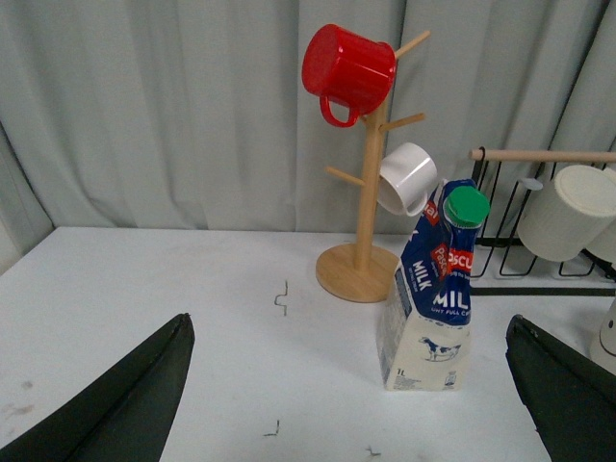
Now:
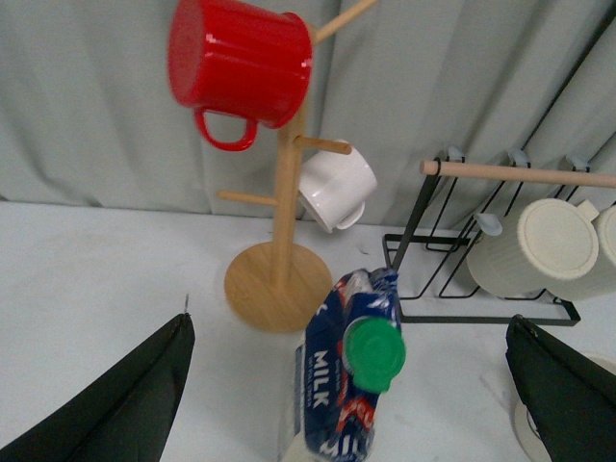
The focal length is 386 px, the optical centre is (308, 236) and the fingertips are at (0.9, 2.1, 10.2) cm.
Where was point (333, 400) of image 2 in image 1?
[435, 281]
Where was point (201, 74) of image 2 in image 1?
[331, 70]
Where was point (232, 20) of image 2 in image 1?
[352, 40]
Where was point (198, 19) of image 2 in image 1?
[332, 38]
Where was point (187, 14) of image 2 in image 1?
[322, 36]
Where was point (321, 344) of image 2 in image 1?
[418, 257]
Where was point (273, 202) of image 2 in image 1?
[361, 183]
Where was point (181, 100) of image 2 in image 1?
[312, 90]
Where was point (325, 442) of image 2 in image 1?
[437, 294]
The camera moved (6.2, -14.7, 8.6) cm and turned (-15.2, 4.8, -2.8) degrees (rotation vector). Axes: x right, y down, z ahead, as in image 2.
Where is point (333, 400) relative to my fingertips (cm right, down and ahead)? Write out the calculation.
In image 1: (435, 281)
Lens distortion: small
Without the rotation = (435, 281) rotated by (15.2, -4.8, 2.8) degrees = (400, 183)
Parallax in y = 183 - 400 = -217 px
Pixels from centre = 183 - 236 = -53 px
Depth = (focal length * move down - pixels from centre * move ahead) / parallax = (386 * (-14.7) - (-53) * 8.6) / (-217) = (-5674.2 - (-455.8)) / (-217) = -5218.4 / (-217) = 24.0 cm
Right of the camera = (x - centre x) * depth / focal length = (333 - 308) * 24.0 / 386 = 1.6 cm
Down from the camera = (y - centre y) * depth / focal length = (400 - 236) * 24.0 / 386 = 10.2 cm
Offset = (right, down, depth) - fingertips = (1.6, 10.2, 24.0) - (0.9, 2.1, 10.2) = (0.7, 8.1, 13.8) cm
If I closed now, would that point be between the fingertips? no
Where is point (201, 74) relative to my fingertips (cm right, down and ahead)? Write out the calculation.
In image 1: (331, 70)
Lens distortion: small
Without the rotation = (331, 70) rotated by (15.2, -4.8, 2.8) degrees = (312, -69)
Parallax in y = -69 - 74 = -143 px
Pixels from centre = -69 - 236 = -305 px
Depth = (focal length * move down - pixels from centre * move ahead) / parallax = (386 * (-14.7) - (-305) * 8.6) / (-143) = (-5674.2 - (-2623)) / (-143) = -3051.2 / (-143) = 21.3 cm
Right of the camera = (x - centre x) * depth / focal length = (201 - 308) * 21.3 / 386 = -5.9 cm
Down from the camera = (y - centre y) * depth / focal length = (74 - 236) * 21.3 / 386 = -8.9 cm
Offset = (right, down, depth) - fingertips = (-5.9, -8.9, 21.3) - (0.9, 2.1, 10.2) = (-6.8, -11.0, 11.1) cm
If I closed now, would that point be between the fingertips? no
